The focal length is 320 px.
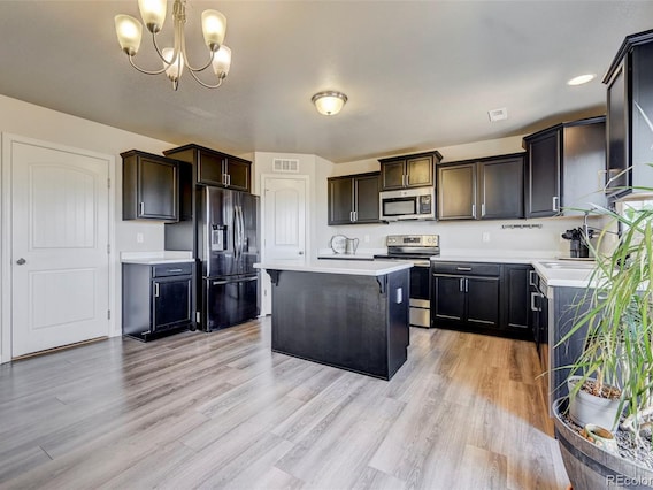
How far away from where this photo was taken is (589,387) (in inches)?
53.6

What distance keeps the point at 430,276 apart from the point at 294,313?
1.99 m

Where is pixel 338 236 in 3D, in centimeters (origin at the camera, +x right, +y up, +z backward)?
(20, 15, -539)

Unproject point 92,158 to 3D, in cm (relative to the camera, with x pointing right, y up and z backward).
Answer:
(-262, 97, -343)

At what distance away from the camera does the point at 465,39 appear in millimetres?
2153

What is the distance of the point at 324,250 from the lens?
17.7ft

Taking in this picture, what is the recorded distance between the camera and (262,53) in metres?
2.26

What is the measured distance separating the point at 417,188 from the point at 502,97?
5.04 ft

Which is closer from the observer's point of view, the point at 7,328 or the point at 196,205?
the point at 7,328

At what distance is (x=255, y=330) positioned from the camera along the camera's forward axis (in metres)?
3.89

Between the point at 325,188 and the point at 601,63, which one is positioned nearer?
the point at 601,63

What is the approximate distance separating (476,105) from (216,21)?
260cm

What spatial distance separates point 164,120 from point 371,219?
119 inches

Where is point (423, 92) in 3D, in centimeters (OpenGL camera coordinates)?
(87, 138, -290)

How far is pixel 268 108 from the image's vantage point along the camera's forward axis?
3.22m

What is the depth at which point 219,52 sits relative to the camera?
190 cm

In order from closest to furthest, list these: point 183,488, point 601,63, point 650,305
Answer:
point 650,305, point 183,488, point 601,63

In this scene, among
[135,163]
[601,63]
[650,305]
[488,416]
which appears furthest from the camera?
[135,163]

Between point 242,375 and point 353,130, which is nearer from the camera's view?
point 242,375

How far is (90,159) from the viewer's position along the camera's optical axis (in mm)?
3415

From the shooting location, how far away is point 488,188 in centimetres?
402

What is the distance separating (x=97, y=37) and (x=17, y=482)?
2.56 m

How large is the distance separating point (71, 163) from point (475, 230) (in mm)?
4911
